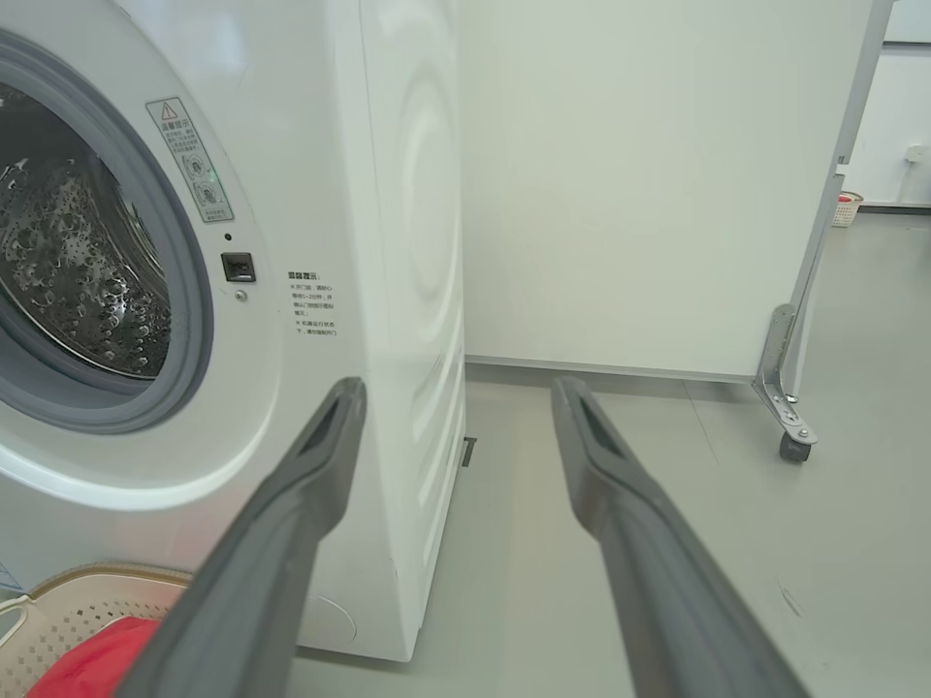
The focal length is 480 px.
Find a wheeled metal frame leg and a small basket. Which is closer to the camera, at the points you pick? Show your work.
Wheeled metal frame leg: at (800, 439), depth ≈ 76.4 cm
Small basket: at (93, 594), depth ≈ 48.9 cm
Comparison: 48.9 < 76.4
Answer: small basket
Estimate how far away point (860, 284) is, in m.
1.514
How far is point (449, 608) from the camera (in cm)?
58.9
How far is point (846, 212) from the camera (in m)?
2.155
